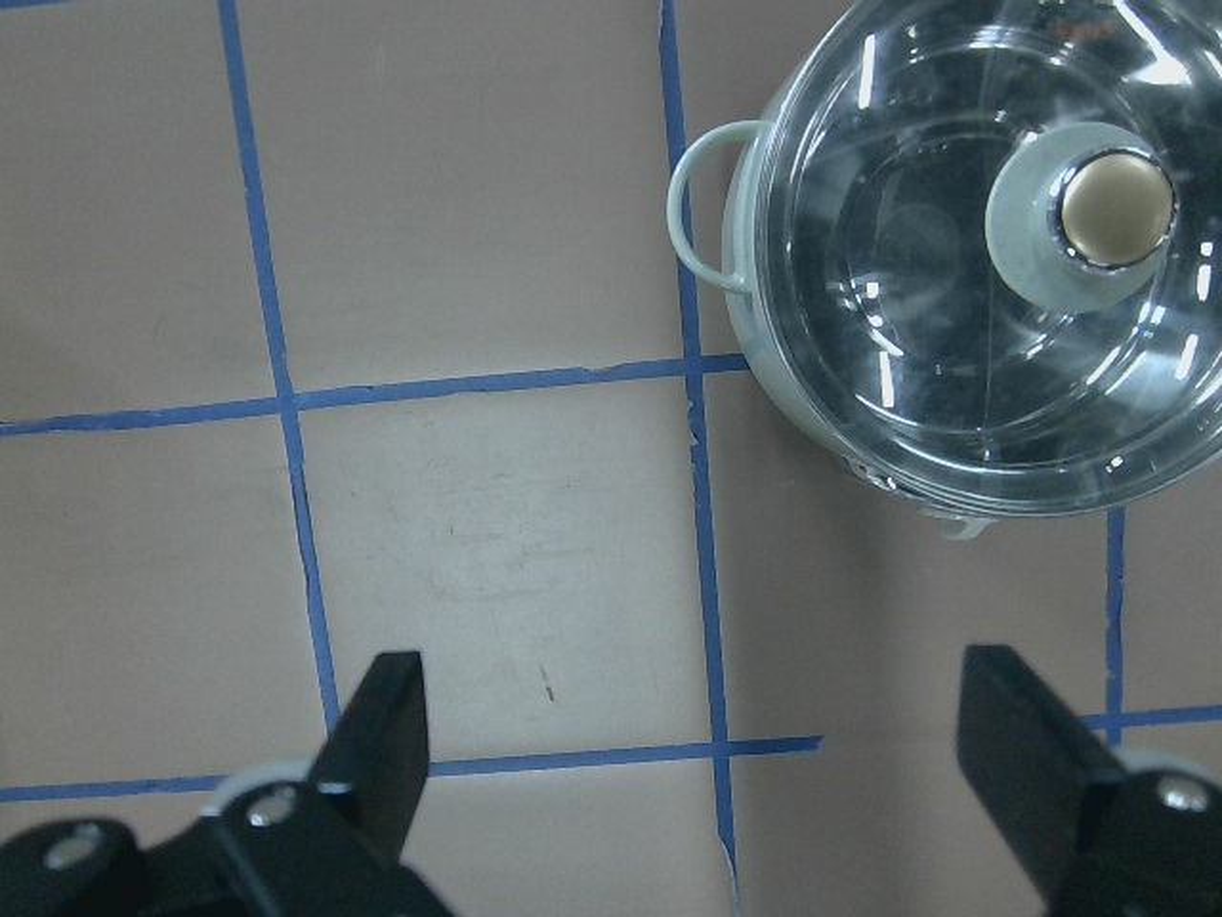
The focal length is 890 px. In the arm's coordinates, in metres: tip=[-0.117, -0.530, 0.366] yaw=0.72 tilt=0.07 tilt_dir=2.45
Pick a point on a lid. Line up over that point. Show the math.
Lid: pixel (1066, 295)
Going straight down, the gripper lands at: (668, 435)
Error right in the picture: about 0.147 m
Error up in the picture: about 0.071 m
Picture right, in the arm's axes = (cos(yaw), sin(yaw)) = (cos(0.72), sin(0.72)) = (0.752, 0.659)
Picture up, in the arm's axes = (-sin(yaw), cos(yaw)) = (-0.659, 0.752)
Move = error right * picture right + error up * picture up = 0.147 * (0.752, 0.659) + 0.071 * (-0.659, 0.752) = (0.064, 0.150) m
Target = tip + move = (-0.117, -0.530) + (0.064, 0.150) = (-0.053, -0.380) m
Length of the move = sqrt(0.064^2 + 0.150^2) = 0.163 m
Lined up already (within 0.02 m)? 0.163 >= 0.02, so no
